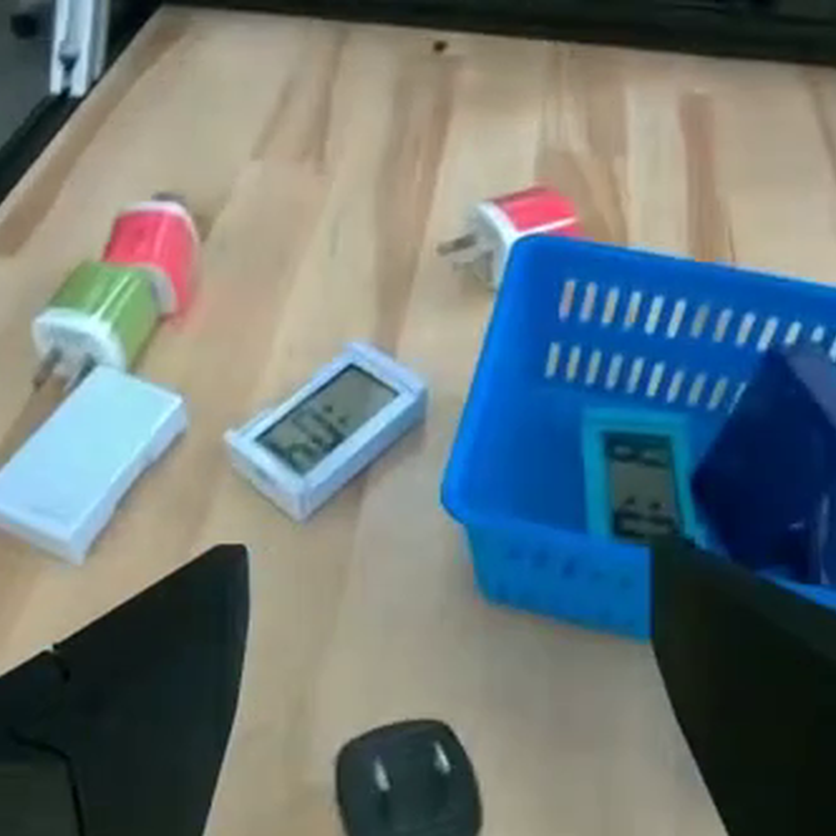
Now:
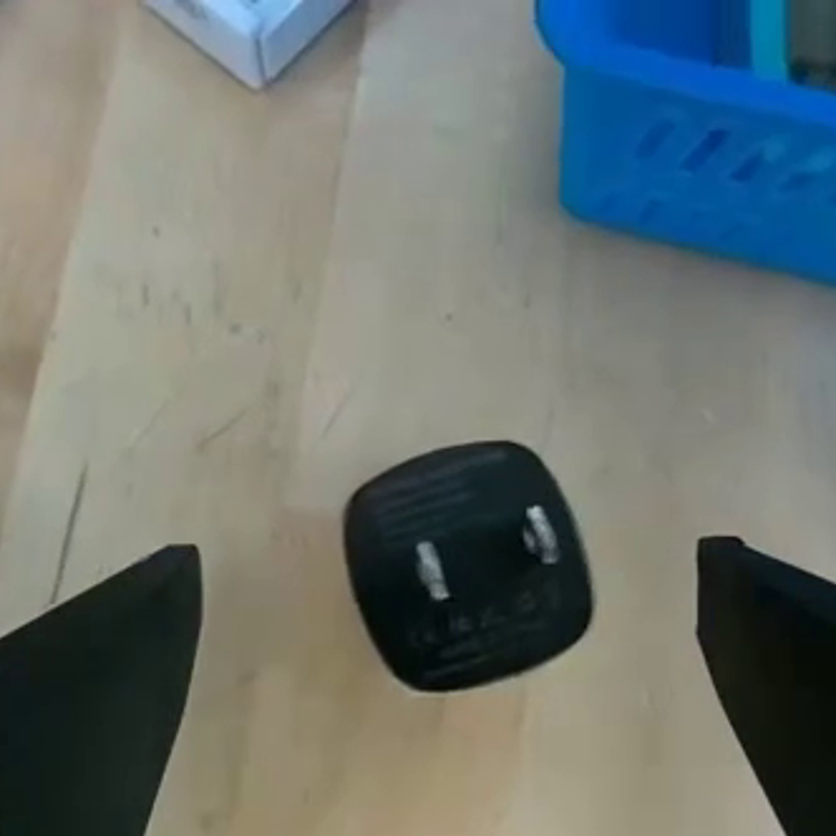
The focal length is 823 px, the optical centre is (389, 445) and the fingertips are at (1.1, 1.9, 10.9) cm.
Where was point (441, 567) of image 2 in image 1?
[385, 771]
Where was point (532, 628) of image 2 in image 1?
[446, 830]
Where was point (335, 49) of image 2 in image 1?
[345, 502]
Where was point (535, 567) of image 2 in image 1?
[446, 792]
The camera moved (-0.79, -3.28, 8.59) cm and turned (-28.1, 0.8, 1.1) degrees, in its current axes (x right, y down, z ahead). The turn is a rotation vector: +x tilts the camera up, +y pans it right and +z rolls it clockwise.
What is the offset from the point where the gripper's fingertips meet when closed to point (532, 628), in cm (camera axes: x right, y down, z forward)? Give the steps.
Same point in image 1: (446, 830)
Lens distortion: small
Without the rotation = (446, 830) rotated by (28.1, -0.8, -1.1) degrees = (432, 400)
Disparity in y = 400 - 628 = -228 px
Pixels from centre = 400 - 445 = -45 px
Depth = (focal length * move down - pixels from centre * move ahead) / disparity = (823 * (-3.28) - (-45) * 8.59) / (-228) = (-2699.44 - (-386.55)) / (-228) = -2312.89 / (-228) = 10.1 cm
Right of the camera = (x - centre x) * depth / focal length = (532 - 389) * 10.1 / 823 = 1.8 cm
Down from the camera = (y - centre y) * depth / focal length = (628 - 445) * 10.1 / 823 = 2.2 cm
Offset = (right, down, depth) - fingertips = (1.8, 2.2, 10.1) - (1.1, 1.9, 10.9) = (0.7, 0.3, -0.8) cm
Between the fingers? yes
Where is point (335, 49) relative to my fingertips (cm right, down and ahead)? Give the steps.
Same point in image 1: (345, 502)
Lens distortion: small, but the point shifts too little to triangulate reliably
Depth by eye ~ 15.6 cm
Right of the camera = (x - centre x) * depth / focal length = (335 - 389) * 15.6 / 823 = -1.0 cm
Down from the camera = (y - centre y) * depth / focal length = (49 - 445) * 15.6 / 823 = -7.5 cm
Offset = (right, down, depth) - fingertips = (-1.0, -7.5, 15.6) - (1.1, 1.9, 10.9) = (-2.1, -9.4, 4.7) cm
Between the fingers? no
